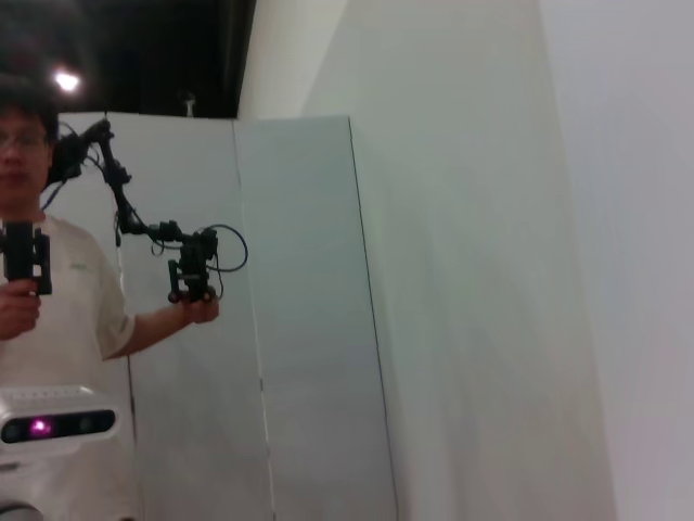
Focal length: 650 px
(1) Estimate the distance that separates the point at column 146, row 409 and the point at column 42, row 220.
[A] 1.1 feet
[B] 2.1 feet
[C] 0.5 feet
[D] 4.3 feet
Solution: [B]
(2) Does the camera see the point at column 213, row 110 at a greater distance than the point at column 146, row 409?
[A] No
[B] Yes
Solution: [B]
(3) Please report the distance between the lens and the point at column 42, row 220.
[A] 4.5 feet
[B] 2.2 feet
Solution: [A]
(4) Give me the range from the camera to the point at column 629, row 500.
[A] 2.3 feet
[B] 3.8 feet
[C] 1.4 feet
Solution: [A]
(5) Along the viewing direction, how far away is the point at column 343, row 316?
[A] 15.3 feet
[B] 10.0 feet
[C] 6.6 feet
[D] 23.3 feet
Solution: [C]
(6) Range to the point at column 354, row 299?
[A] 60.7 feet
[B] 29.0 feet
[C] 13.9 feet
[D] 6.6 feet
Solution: [D]
